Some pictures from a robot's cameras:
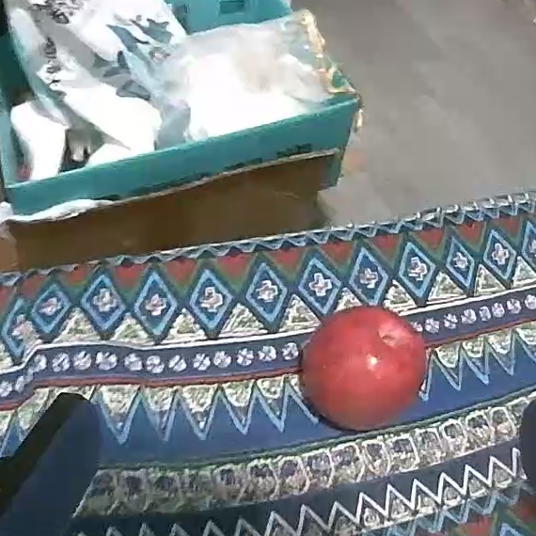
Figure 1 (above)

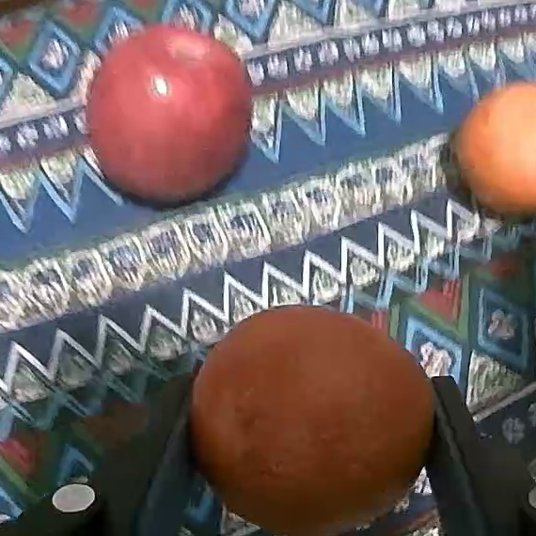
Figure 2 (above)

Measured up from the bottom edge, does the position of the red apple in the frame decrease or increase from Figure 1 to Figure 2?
increase
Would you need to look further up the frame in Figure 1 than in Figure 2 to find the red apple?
no
